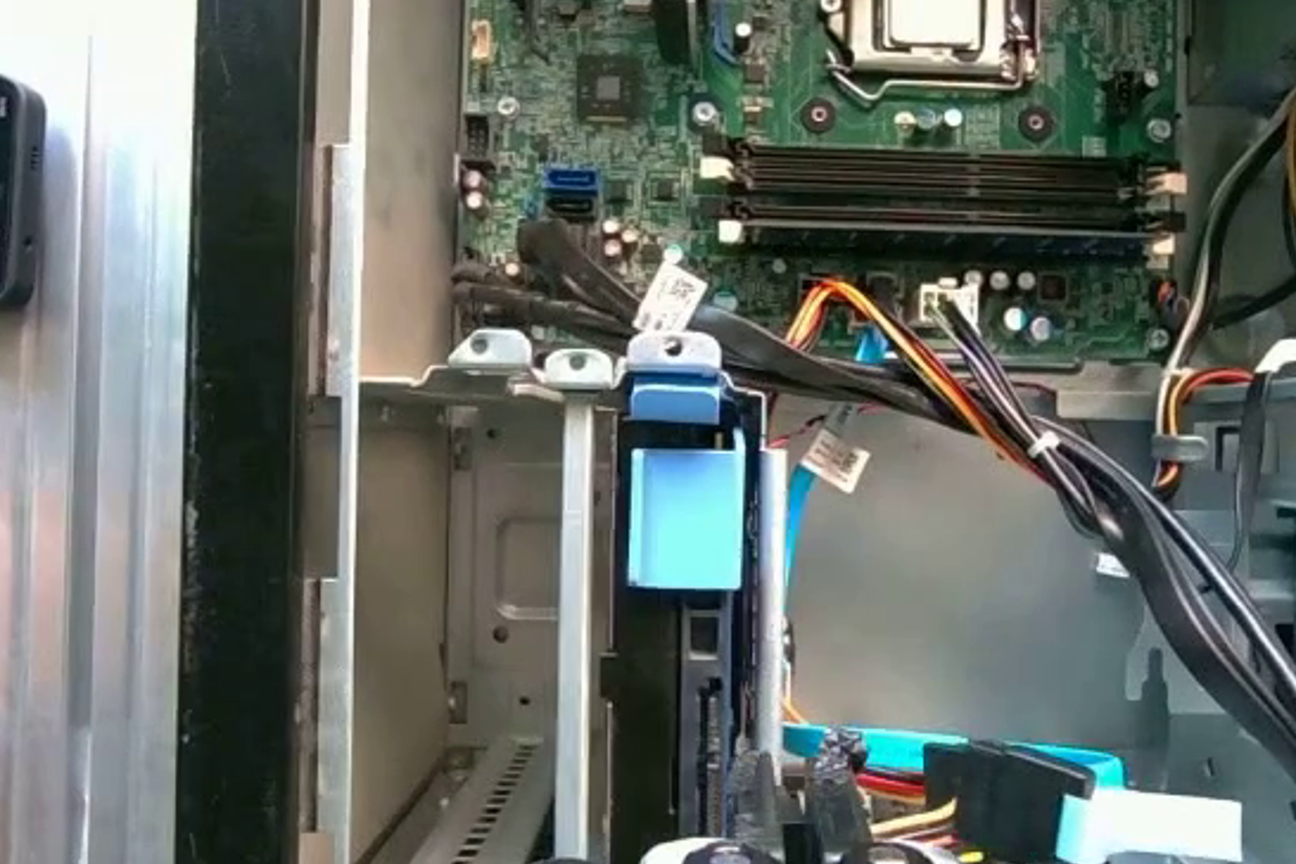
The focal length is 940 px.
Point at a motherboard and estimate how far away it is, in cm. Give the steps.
Location: (777, 70)
Opposite edges: (464, 105), (1178, 105)
Size in pixels = 1178 − 464 = 714 px
True size ≈ 24.5 cm
Depth = focal length × true size ÷ size in pixels = 940 × 24.5 ÷ 714 = 32.3 cm
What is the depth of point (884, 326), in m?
0.275
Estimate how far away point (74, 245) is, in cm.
32.4
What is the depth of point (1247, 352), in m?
0.335
